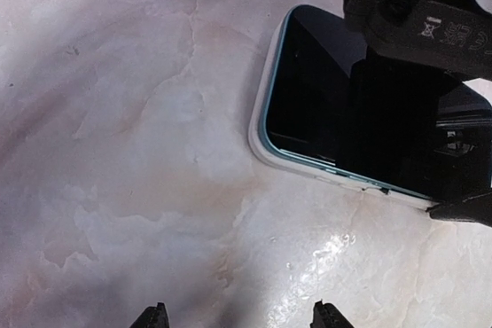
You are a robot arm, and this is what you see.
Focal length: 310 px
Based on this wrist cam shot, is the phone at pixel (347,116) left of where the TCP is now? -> no
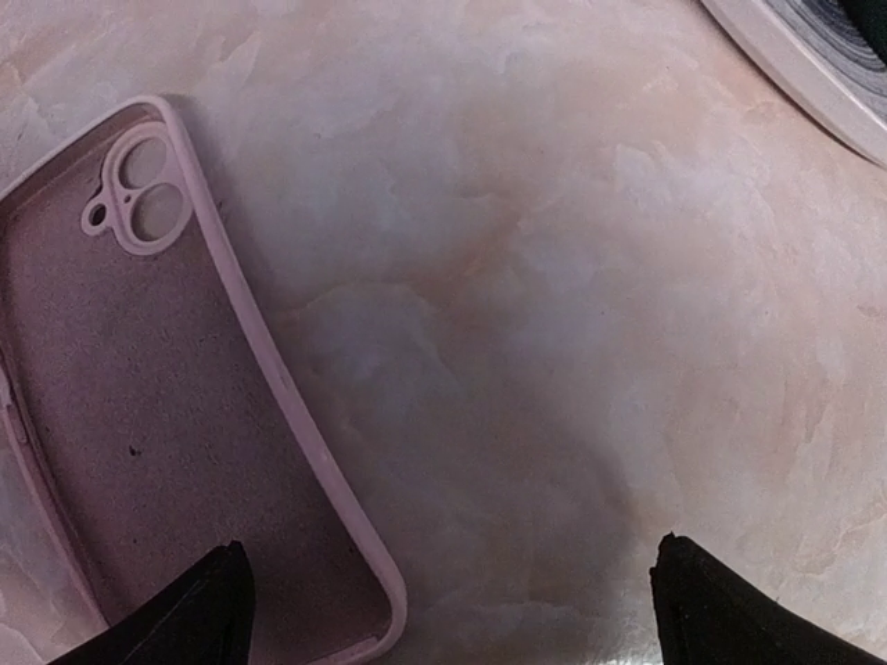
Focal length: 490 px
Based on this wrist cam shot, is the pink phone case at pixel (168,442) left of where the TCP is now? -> yes
